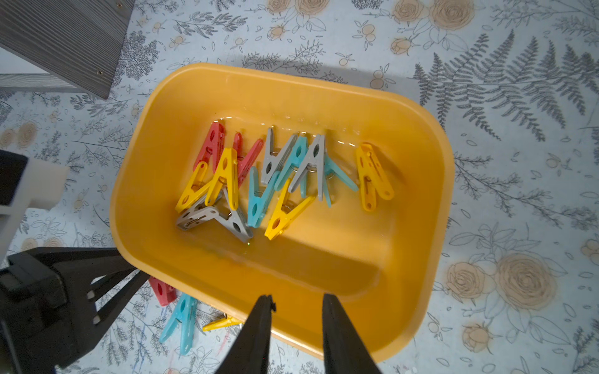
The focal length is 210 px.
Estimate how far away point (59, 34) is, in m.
0.241
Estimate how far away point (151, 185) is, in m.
0.202
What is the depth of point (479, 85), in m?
0.195
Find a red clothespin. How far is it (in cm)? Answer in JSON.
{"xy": [213, 146], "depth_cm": 22.6}
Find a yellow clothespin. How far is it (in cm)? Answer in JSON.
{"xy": [375, 183], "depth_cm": 18.1}
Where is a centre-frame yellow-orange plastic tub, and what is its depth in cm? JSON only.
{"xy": [367, 257], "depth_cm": 18.9}
